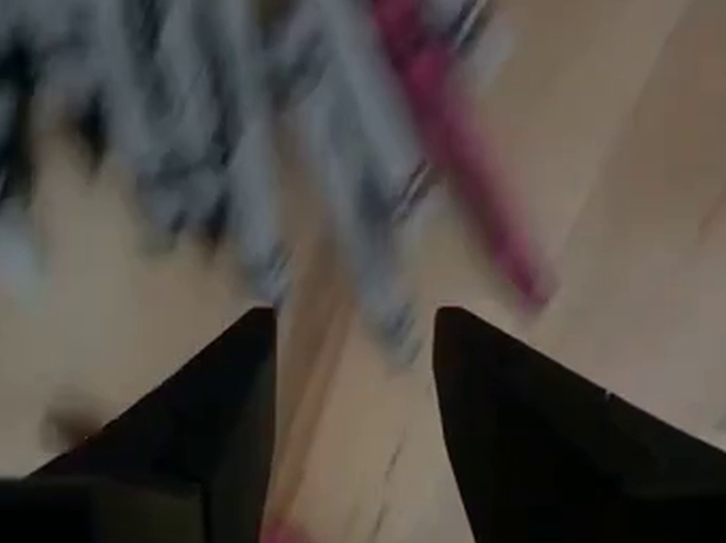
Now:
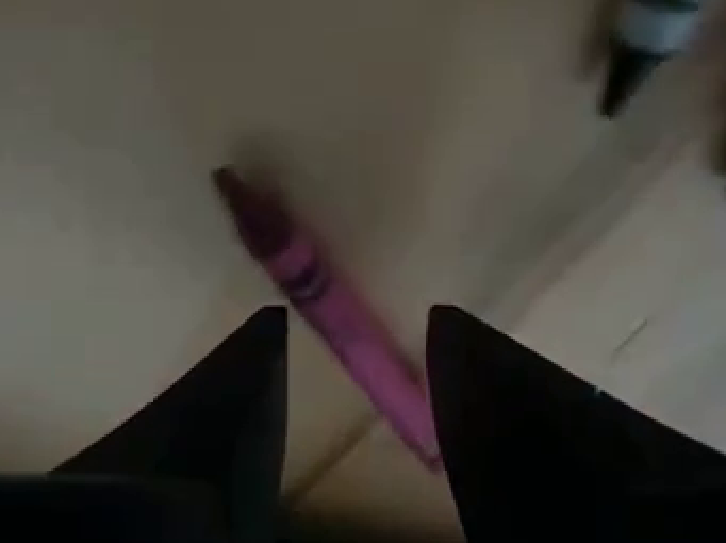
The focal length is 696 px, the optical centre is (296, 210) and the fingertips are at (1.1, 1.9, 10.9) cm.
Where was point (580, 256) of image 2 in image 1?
[322, 410]
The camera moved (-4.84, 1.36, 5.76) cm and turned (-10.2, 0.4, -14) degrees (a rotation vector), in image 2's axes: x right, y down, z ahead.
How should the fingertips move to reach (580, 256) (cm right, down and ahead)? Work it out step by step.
In image 1: (322, 410)
Lens distortion: small
Corrected for the turn = (322, 410) rotated by (10.2, -0.4, 14) degrees = (284, 282)
Parallax in x = 284 − 580 = -296 px
Pixels from centre = 284 − 296 = -12 px
Depth = (focal length × move right − pixels from centre × move ahead) / parallax = (696 × (-4.84) − (-12) × 5.76) / (-296) = (-3368.64 − (-69.12)) / (-296) = -3299.52 / (-296) = 11.1 cm
Right of the camera = (x − centre x) × depth / focal length = (580 − 296) × 11.1 / 696 = 4.5 cm
Down from the camera = (y − centre y) × depth / focal length = (256 − 210) × 11.1 / 696 = 0.7 cm
From the fingertips = (right, down, depth) − fingertips = (4.5, 0.7, 11.1) − (1.1, 1.9, 10.9) = (3.4, -1.2, 0.2) cm
Is that point where the fingertips would close? maybe
